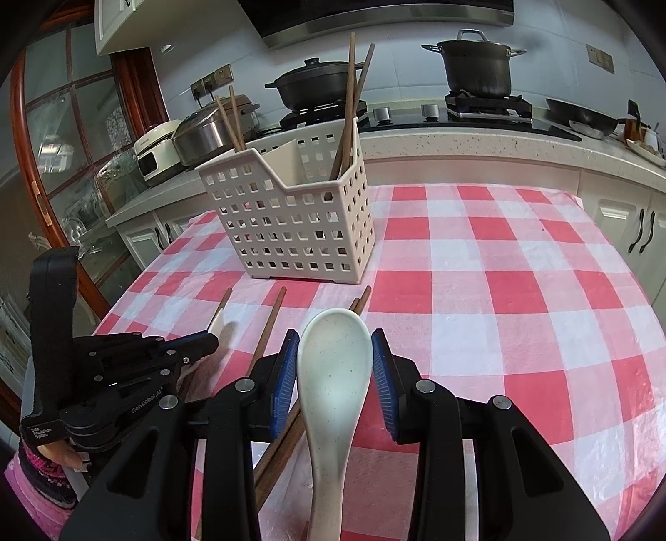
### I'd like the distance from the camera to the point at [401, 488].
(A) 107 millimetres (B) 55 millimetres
A

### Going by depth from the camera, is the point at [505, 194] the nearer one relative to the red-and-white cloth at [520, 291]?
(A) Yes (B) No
B

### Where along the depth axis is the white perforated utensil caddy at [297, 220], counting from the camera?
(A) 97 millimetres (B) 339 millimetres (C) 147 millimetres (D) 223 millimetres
D

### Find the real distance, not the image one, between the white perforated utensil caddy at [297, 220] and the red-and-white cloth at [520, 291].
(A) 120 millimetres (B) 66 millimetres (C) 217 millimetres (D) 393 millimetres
C

